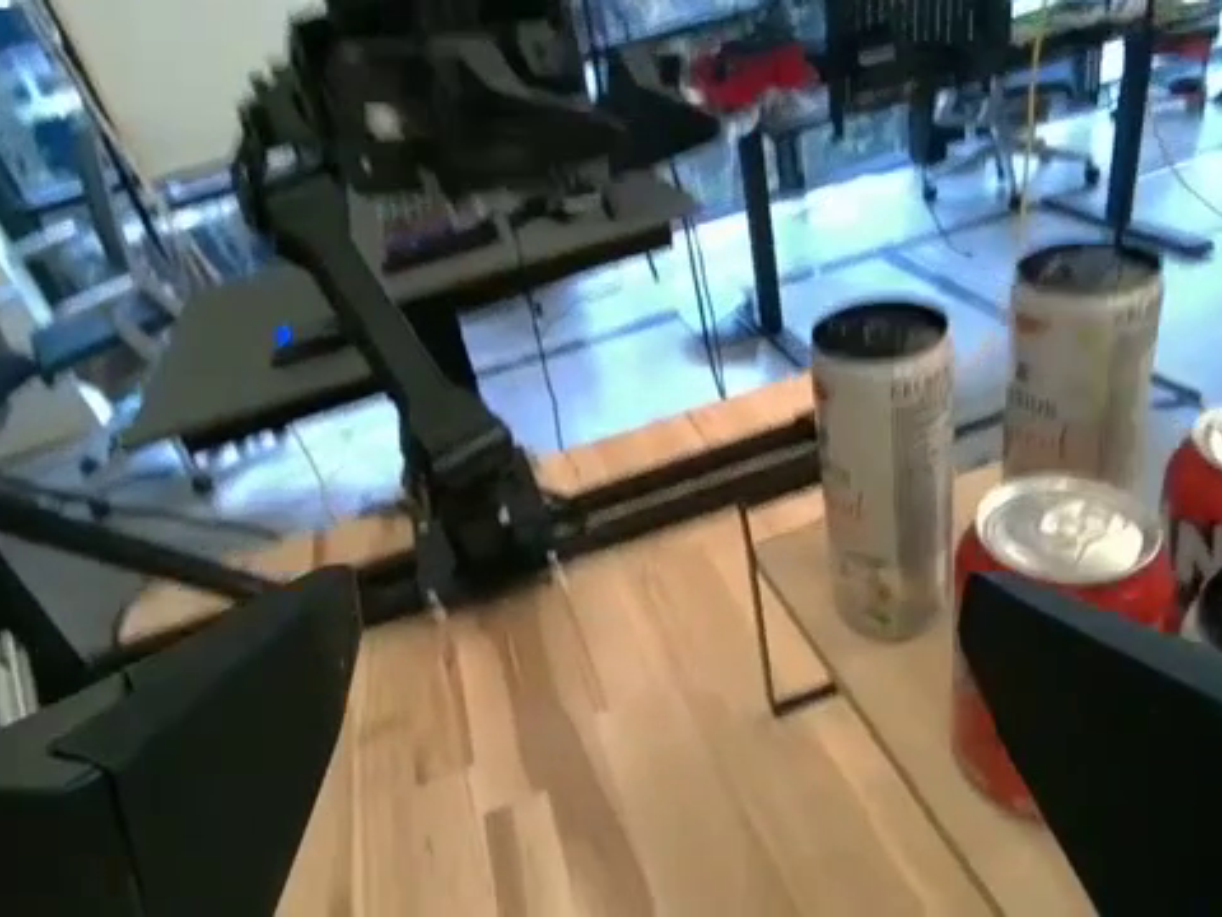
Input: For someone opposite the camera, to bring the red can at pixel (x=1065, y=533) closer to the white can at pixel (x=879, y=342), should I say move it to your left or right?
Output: right
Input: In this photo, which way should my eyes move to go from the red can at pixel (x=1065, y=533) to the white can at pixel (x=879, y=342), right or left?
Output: left
